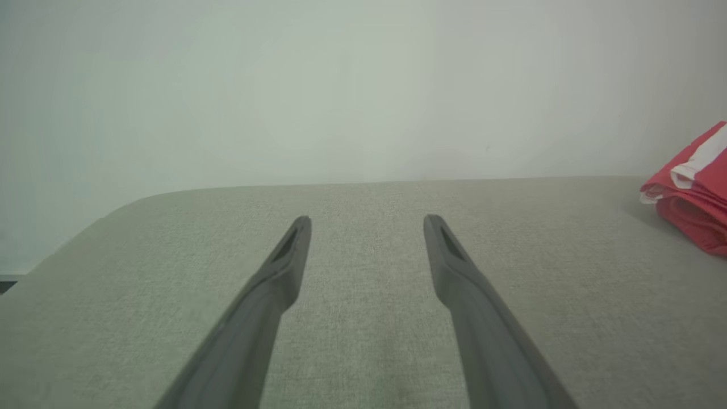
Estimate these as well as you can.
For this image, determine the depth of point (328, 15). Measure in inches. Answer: 16.2 inches
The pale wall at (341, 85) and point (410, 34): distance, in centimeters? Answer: 13.5 centimeters
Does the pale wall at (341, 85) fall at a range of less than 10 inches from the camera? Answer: no
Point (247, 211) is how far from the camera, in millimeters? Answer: 315 millimeters
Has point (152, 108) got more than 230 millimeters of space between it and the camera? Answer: yes
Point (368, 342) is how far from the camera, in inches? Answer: 6.7 inches
